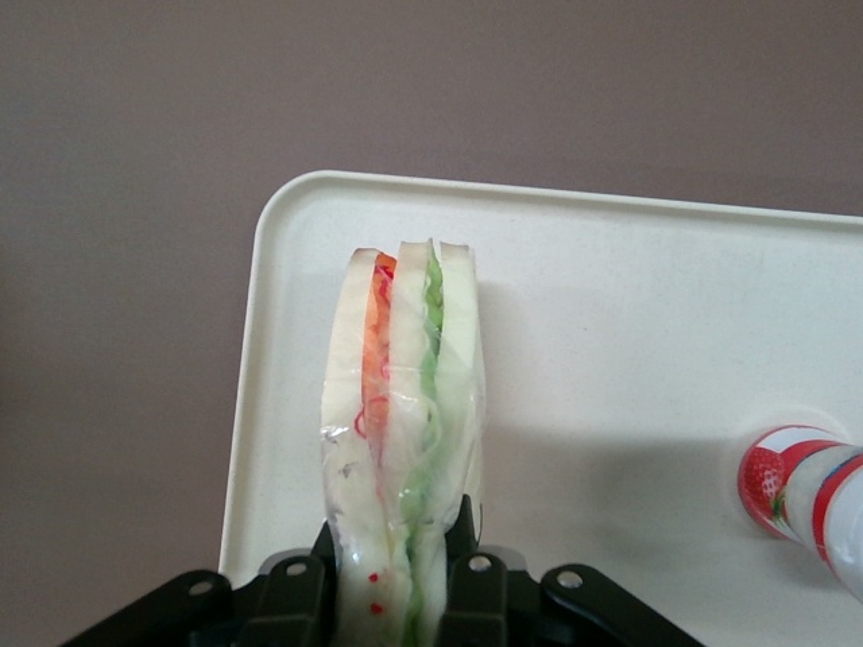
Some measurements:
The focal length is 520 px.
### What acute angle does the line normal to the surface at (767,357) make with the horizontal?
approximately 89°

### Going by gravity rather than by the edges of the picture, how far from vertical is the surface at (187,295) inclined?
approximately 90°

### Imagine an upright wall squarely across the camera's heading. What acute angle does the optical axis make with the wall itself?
approximately 6°

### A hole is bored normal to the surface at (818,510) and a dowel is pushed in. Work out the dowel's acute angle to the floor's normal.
approximately 81°

